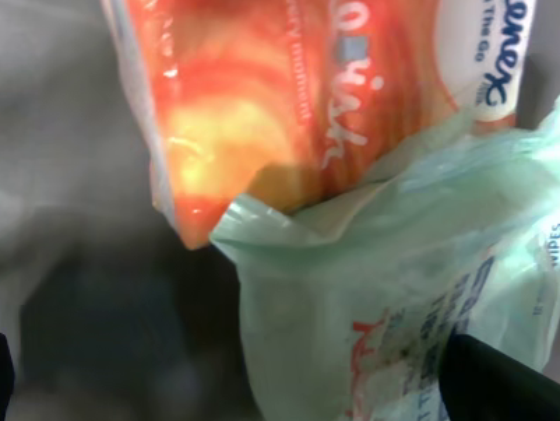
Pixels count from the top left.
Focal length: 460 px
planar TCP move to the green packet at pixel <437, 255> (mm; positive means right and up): (39, 28)
